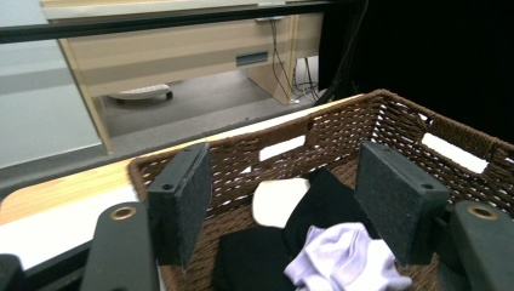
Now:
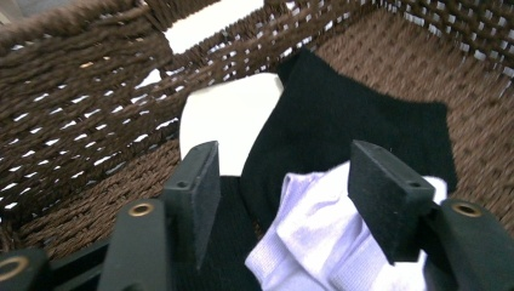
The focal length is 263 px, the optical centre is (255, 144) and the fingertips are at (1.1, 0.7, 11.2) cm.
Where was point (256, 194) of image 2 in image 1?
[292, 239]
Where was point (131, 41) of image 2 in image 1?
[246, 152]
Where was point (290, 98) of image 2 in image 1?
[314, 190]
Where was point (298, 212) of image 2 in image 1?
[316, 241]
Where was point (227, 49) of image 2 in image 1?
[283, 162]
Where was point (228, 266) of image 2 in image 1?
[274, 274]
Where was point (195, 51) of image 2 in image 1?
[269, 161]
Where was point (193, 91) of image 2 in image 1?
[262, 181]
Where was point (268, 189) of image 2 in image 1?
[299, 236]
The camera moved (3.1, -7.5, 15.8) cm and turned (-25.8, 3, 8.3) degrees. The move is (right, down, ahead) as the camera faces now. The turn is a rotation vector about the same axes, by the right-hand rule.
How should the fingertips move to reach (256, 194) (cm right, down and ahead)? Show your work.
Same point in image 1: (292, 239)
Lens distortion: small
Corrected for the turn = (292, 239) rotated by (25.8, -3, -8.3) degrees = (281, 112)
Shift in y = 112 - 194 = -82 px
Pixels from centre = 112 - 144 = -32 px
Depth = (focal length · move down - pixels from centre · move ahead) / shift = (263 · (-7.5) - (-32) · 15.8) / (-82) = (-1972.5 - (-505.6)) / (-82) = -1466.9 / (-82) = 17.9 cm
Right of the camera = (x - centre x) · depth / focal length = (256 - 255) · 17.9 / 263 = 0.1 cm
Down from the camera = (y - centre y) · depth / focal length = (194 - 144) · 17.9 / 263 = 3.4 cm
Offset = (right, down, depth) - fingertips = (0.1, 3.4, 17.9) - (1.1, 0.7, 11.2) = (-1.0, 2.7, 6.7) cm
Would the fingertips close on that exact spot? no
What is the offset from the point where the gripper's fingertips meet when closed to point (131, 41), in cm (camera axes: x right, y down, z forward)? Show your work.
Same point in image 1: (246, 152)
Lens distortion: small
Corrected for the turn = (246, 152) rotated by (25.8, -3, -8.3) degrees = (223, 29)
Shift in x = 223 - 131 = 92 px
Pixels from centre = 223 - 255 = -32 px
Depth = (focal length · move right - pixels from centre · move ahead) / shift = (263 · 3.1 - (-32) · 15.8) / 92 = (815.3 - (-505.6)) / 92 = 1320.9 / 92 = 14.4 cm
Right of the camera = (x - centre x) · depth / focal length = (131 - 255) · 14.4 / 263 = -6.8 cm
Down from the camera = (y - centre y) · depth / focal length = (41 - 144) · 14.4 / 263 = -5.6 cm
Offset = (right, down, depth) - fingertips = (-6.8, -5.6, 14.4) - (1.1, 0.7, 11.2) = (-7.9, -6.3, 3.2) cm
Would the fingertips close on that exact spot? no
